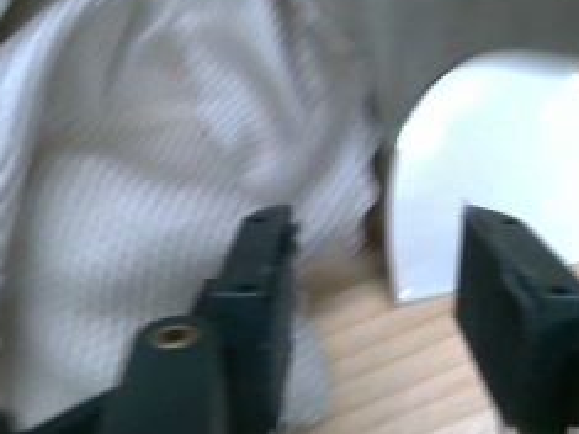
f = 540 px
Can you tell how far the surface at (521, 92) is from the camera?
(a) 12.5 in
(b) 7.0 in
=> b
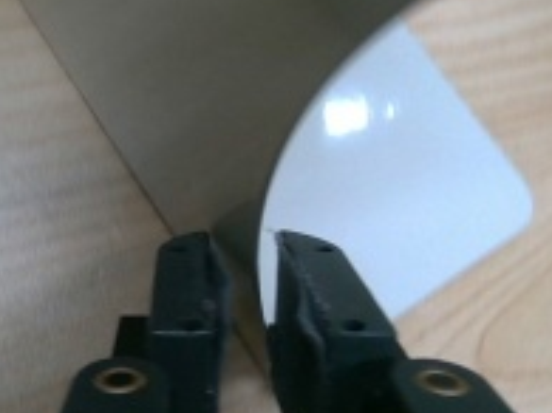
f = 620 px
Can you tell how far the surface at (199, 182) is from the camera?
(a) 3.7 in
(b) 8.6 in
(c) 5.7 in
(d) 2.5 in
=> a
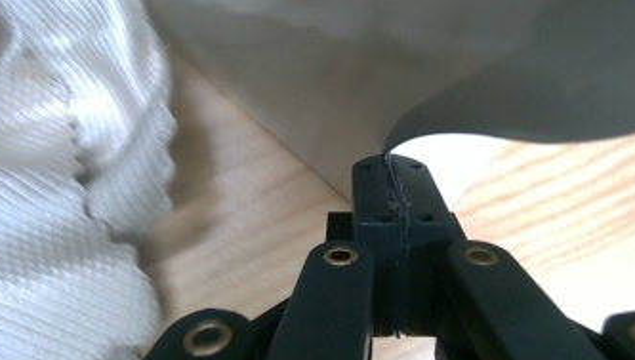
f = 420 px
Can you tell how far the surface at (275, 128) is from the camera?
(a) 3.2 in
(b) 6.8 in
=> b
